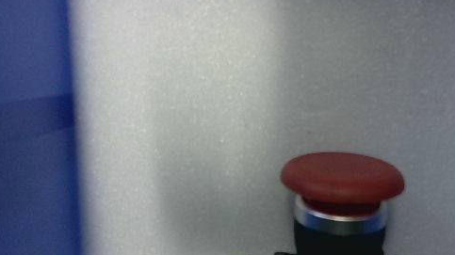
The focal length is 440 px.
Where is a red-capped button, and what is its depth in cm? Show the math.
Location: (337, 182)
Endpoints: (284, 183), (403, 183)
Span in pixels = 403 - 284 = 119 px
Real span ~ 3.6 cm
Distance from the camera = focal length * real span / span in pixels = 440 * 3.6 / 119 = 13.3 cm
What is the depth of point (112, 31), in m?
0.151
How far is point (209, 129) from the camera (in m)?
0.156
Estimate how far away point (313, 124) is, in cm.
15.6
